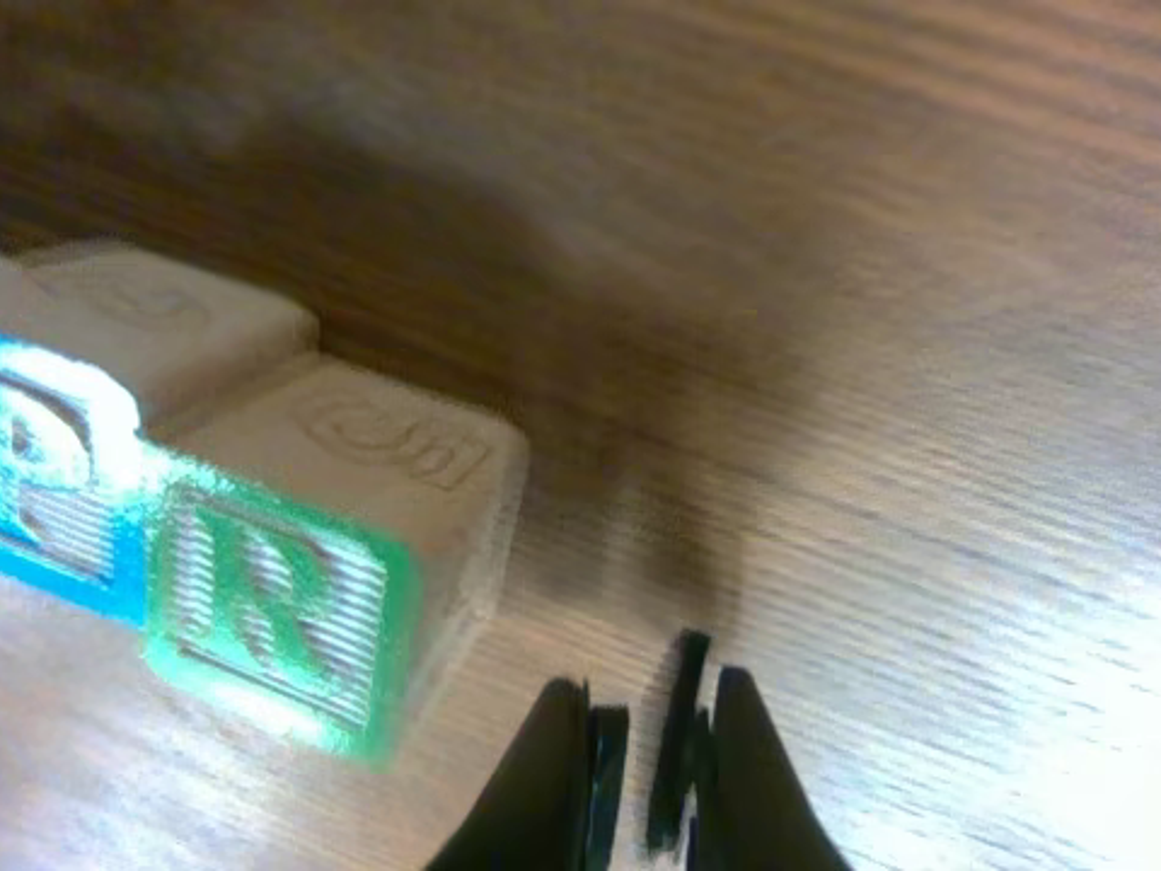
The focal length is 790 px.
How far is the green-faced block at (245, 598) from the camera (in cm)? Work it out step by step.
Physical size ~ 2.9 cm
Opposite edges: (152, 562), (404, 661)
Apparent size = sqrt((404 - 152)**2 + (661 - 562)**2) = 271 px
Distance = focal length * physical size / apparent size = 790 * 2.9 / 271 = 8.5 cm
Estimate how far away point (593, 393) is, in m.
0.10
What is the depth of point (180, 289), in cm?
9.5
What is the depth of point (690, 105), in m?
0.08
